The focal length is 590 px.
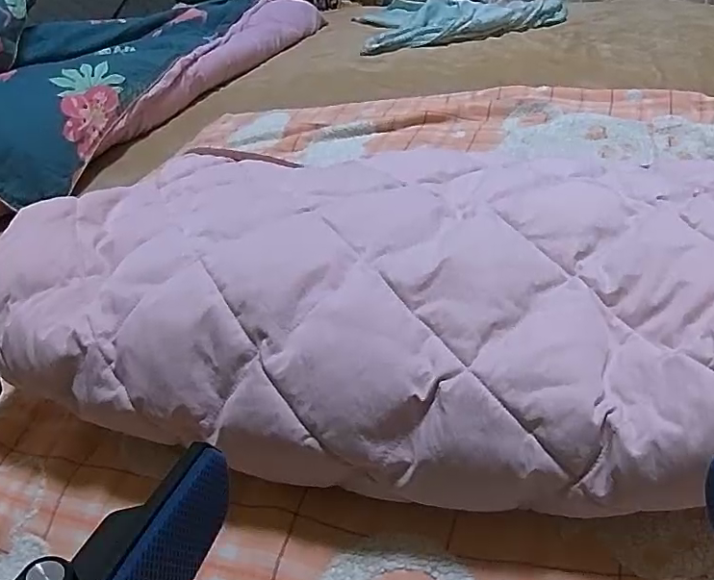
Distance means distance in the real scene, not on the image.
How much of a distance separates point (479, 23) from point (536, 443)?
1.184m

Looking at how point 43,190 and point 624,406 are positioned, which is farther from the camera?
point 43,190

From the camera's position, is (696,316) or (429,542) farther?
(429,542)

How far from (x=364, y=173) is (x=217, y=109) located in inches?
30.29

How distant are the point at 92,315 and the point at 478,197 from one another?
0.761ft

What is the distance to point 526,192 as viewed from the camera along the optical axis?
0.325 m

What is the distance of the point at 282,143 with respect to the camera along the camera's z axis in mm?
798

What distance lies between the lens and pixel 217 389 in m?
0.280

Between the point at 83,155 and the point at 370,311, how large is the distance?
2.513ft

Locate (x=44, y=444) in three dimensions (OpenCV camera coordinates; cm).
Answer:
(-23.1, 10.9, 37.6)

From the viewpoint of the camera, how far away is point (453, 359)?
248 mm

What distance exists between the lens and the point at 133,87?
952mm

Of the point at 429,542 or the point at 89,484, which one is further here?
the point at 89,484

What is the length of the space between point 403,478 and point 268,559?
9.1 centimetres

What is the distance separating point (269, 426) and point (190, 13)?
1.365 metres

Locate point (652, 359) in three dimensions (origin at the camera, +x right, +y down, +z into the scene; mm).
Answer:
(124, 30, 226)

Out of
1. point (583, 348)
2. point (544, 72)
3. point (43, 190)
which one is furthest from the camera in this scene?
point (544, 72)

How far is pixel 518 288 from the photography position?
0.868 ft

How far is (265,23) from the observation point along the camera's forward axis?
1.447 meters

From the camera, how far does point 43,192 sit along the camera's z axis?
79.7cm

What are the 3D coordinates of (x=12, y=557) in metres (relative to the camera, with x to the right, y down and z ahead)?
(-0.233, 0.169, 0.309)

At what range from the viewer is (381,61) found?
115.0 cm

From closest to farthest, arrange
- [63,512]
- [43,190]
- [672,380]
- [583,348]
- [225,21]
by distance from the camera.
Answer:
[672,380] → [583,348] → [63,512] → [43,190] → [225,21]
